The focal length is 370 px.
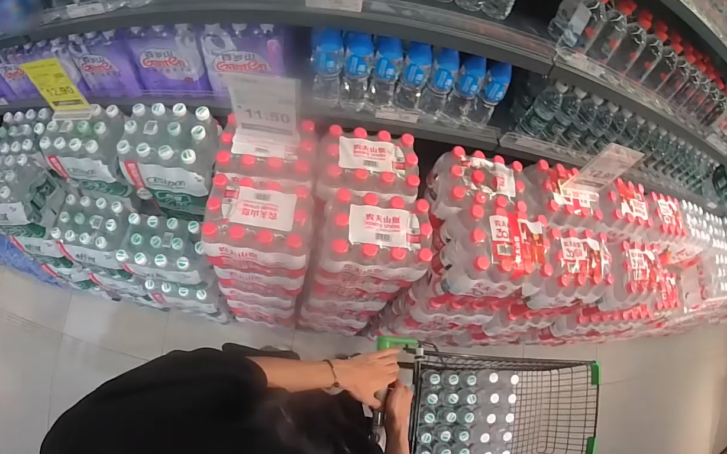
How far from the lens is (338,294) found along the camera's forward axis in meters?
1.030

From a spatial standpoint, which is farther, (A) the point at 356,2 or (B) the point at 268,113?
(B) the point at 268,113

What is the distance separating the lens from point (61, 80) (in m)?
0.587

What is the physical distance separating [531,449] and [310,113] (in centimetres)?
137.2

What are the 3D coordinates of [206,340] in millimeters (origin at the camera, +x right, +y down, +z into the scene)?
(-669, 505, 1422)

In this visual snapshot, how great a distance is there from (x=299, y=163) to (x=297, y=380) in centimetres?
48.3

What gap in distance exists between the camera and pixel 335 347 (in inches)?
55.81

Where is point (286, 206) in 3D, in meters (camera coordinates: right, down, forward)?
(-0.162, -0.043, 0.756)

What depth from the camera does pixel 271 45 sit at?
674 millimetres

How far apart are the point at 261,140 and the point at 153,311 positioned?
3.517 feet

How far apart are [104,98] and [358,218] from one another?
2.480 feet

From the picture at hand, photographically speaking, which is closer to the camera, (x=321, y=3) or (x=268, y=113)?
(x=321, y=3)

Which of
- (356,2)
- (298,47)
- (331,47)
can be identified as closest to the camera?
(356,2)

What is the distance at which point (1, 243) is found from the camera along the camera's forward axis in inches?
35.78

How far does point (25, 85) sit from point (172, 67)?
552 millimetres

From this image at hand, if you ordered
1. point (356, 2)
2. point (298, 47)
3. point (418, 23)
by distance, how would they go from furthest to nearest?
point (298, 47), point (418, 23), point (356, 2)

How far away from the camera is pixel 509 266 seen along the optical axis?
0.734m

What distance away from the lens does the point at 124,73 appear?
68.9 cm

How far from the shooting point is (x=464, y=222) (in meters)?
0.813

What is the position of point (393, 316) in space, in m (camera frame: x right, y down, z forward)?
(0.103, 0.287, 1.152)

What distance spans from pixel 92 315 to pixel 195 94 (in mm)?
1238

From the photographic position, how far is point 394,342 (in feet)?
2.423
